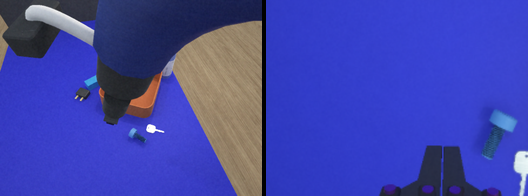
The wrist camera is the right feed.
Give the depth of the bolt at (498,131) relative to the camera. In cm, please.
38.2 centimetres.

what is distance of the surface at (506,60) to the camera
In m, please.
0.390 metres.

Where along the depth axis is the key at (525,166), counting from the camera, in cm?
40.3 centimetres.

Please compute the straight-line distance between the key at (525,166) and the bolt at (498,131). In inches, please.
2.5 inches.

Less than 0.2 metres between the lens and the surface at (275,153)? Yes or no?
No.

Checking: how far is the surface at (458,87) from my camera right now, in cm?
40.2 centimetres.

